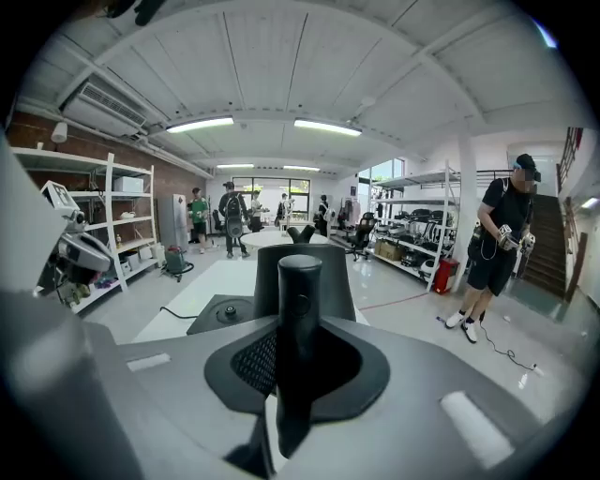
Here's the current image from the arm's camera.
From where this photo was taken, how far away is the surface at x=191, y=251? Measure in metres. Leave out the unit. 3.40
Ranking the surface at x=205, y=196 and the surface at x=183, y=190 by distance from the camera, which comes out farther? surface at x=205, y=196
Which object has the greater depth, the surface at x=275, y=182 or the surface at x=422, y=254? surface at x=275, y=182
is the surface at x=328, y=120 further away than 4m from cam
Reply YES or NO. NO
How far back from the lens is the surface at x=405, y=283? Measure in metres. Leave out the unit. 2.00
